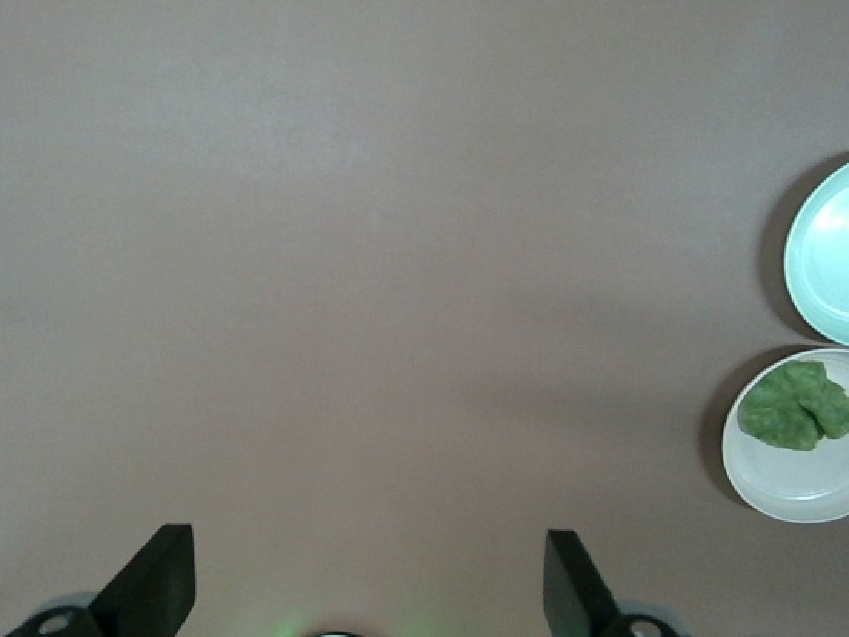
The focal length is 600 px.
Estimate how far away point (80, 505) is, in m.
0.72
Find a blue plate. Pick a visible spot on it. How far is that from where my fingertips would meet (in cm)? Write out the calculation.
Where the fingertips would meet: pixel (370, 559), depth ~ 16.4 cm
Blue plate: pixel (842, 234), depth ~ 59.5 cm
Ahead = object depth - fingertip depth = 59.5 - 16.4 = 43.1 cm
Right of the fingertips ~ 44.8 cm
Down from the fingertips ~ -16.3 cm
Straight-line distance = sqrt(ahead**2 + right**2 + down**2) = sqrt(43.1**2 + 44.8**2 + (-16.3)**2) = 64.3 cm
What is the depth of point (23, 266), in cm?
65.7
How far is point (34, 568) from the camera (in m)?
0.74
